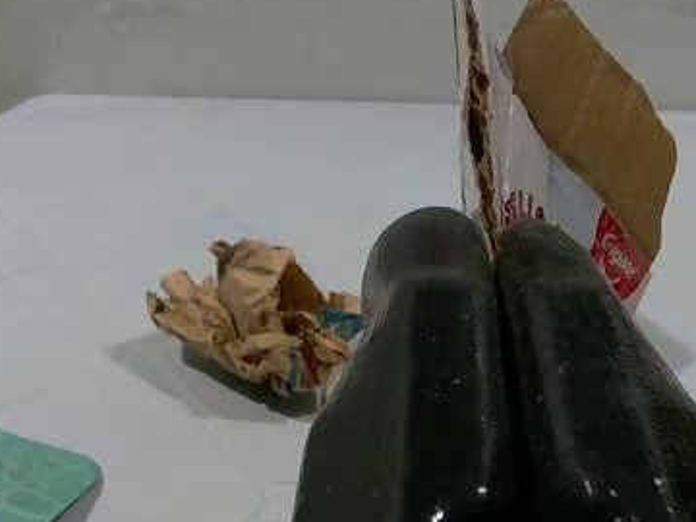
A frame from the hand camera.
Q1. Relative to the camera, is the point at 536,155 farther off than the point at 499,263? Reply YES or NO.
A1. YES

Q2. Give the range difference of the point at 132,376 relative to the torn carton at 553,140. I need it in cm.
A2. by 16.7 cm

Q3. Estimate how far from the lens the point at 103,480 is. I need it in cm.
A3. I'd estimate 27.8 cm.

Q4. Which lies at a shorter distance from the camera: the point at 538,74 or the point at 99,377?
A4. It looks like the point at 538,74 is nearer.

Q5. Depth of the point at 180,370 from the viewer? I need it in cm.
A5. Estimated at 33.7 cm.

Q6. What's the spatial distance between the point at 499,263 and the point at 536,155? I need it in cm.
A6. They're about 8.1 cm apart.

Q7. The torn carton at 553,140 and the point at 132,376: distance? I need it in cm.
A7. I get 22.4 cm.

